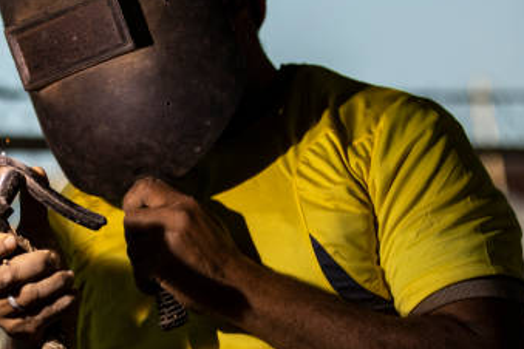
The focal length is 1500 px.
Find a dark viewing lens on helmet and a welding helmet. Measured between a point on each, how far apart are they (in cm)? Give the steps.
Dark viewing lens on helmet: at (79, 36), depth ~ 140.8 cm
Welding helmet: at (119, 34), depth ~ 140.2 cm
Gap across the image ~ 3.8 cm
Depth gap = 140.8 - 140.2 = 0.6 cm
Distance = sqrt(gap across the image**2 + depth gap**2) = sqrt(3.8**2 + 0.6**2) = 3.8 cm
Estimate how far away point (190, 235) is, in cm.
149.0
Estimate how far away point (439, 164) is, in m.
1.565
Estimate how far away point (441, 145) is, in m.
1.580
